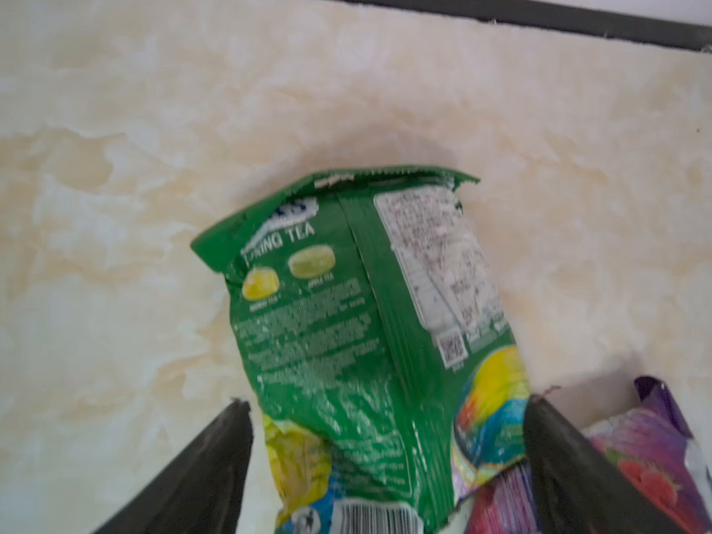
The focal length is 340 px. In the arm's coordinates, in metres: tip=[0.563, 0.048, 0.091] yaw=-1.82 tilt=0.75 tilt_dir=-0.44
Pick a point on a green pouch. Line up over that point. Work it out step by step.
Green pouch: pixel (384, 363)
Spot straight below the gripper: (372, 397)
Error right in the image: about 0.003 m
Error up in the image: about 0.011 m
Image right, in the arm's axes = (cos(yaw), sin(yaw)) = (cos(-1.82), sin(-1.82)) = (-0.247, -0.969)
Image up, in the arm's axes = (-sin(yaw), cos(yaw)) = (0.969, -0.247)
Move = error right * image right + error up * image up = 0.003 * (-0.247, -0.969) + 0.011 * (0.969, -0.247) = (0.010, -0.006) m
Target = tip + move = (0.563, 0.048) + (0.010, -0.006) = (0.573, 0.042) m
Length of the move = sqrt(0.010^2 + (-0.006)^2) = 0.012 m
Lined up before the move (within 0.02 m)? 0.012 < 0.02, so yes
